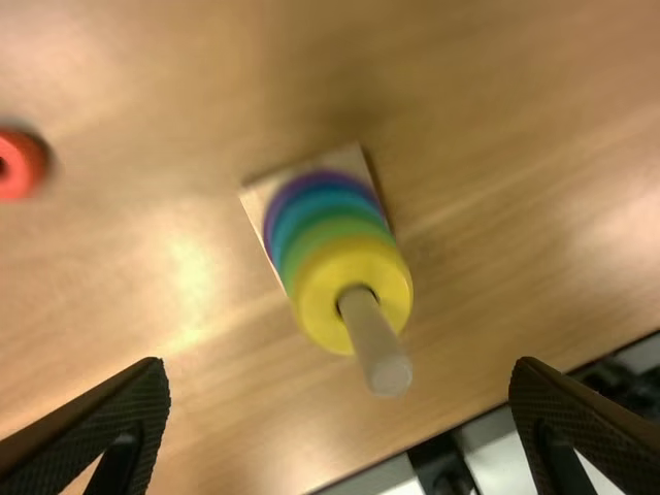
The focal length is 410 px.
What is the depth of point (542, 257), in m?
0.32
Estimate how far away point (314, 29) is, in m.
0.25
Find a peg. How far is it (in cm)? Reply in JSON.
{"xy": [376, 345], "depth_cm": 11.7}
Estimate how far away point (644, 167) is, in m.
0.31
